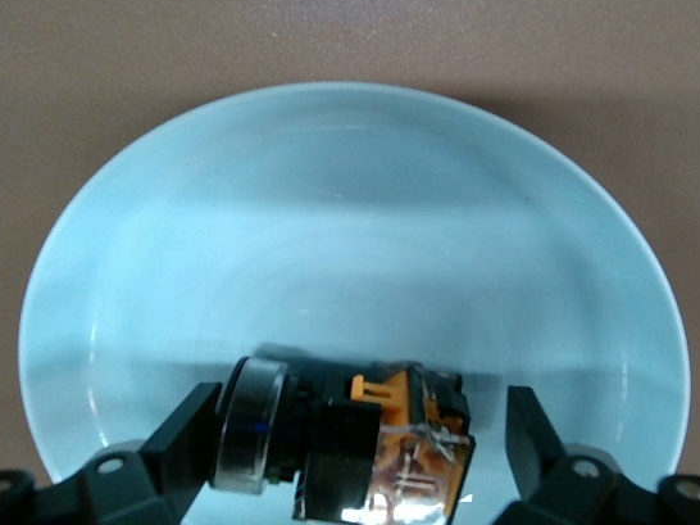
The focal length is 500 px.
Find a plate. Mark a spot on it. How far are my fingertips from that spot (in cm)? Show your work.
Where the fingertips would meet: pixel (370, 399), depth ≈ 16.4 cm
Plate: pixel (344, 222), depth ≈ 13.8 cm
Forward = object depth - fingertip depth = 13.8 - 16.4 = -2.6 cm
Right of the fingertips ≈ -0.6 cm
Down from the fingertips ≈ -5.9 cm
Total distance = sqrt(forward^2 + right^2 + down^2) = sqrt((-2.6)^2 + (-0.6)^2 + (-5.9)^2) = 6.5 cm
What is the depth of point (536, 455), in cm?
11.7
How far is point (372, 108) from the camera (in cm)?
12.0
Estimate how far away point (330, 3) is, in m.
0.125
